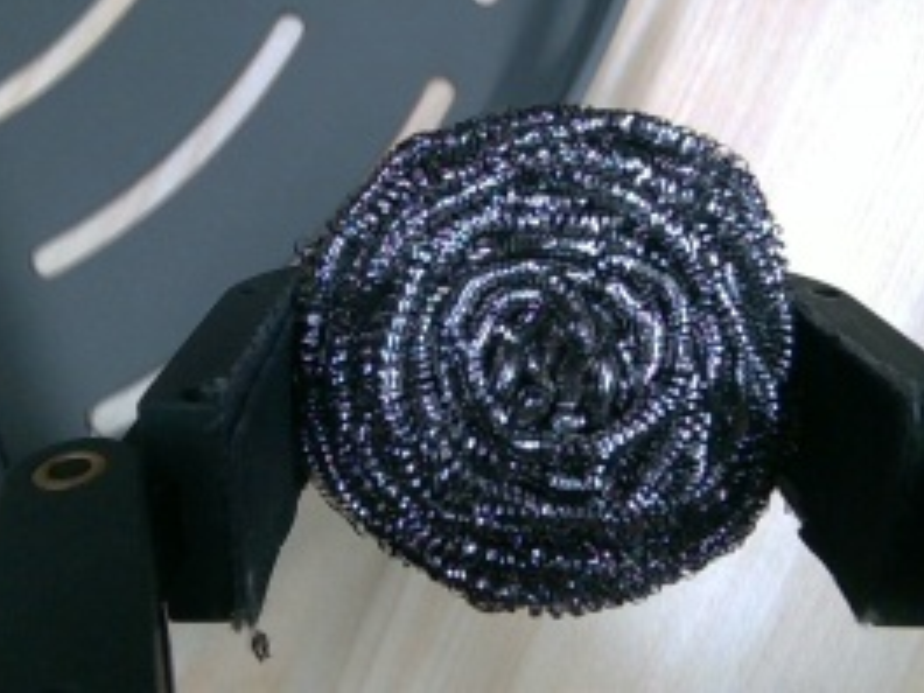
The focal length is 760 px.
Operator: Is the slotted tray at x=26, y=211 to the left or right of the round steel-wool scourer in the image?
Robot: Left
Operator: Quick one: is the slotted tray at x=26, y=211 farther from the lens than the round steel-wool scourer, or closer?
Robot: Farther
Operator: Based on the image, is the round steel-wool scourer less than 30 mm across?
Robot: No
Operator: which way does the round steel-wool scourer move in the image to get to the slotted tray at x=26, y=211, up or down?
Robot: Up
